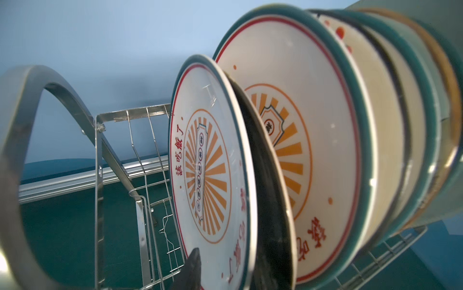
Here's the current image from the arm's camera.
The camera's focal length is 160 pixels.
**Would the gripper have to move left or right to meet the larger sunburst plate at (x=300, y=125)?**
Right

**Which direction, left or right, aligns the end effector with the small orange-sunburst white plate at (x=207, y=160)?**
Left

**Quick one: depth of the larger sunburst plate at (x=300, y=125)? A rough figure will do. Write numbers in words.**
Ten centimetres

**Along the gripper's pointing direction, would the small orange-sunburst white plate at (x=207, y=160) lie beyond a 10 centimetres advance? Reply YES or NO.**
NO

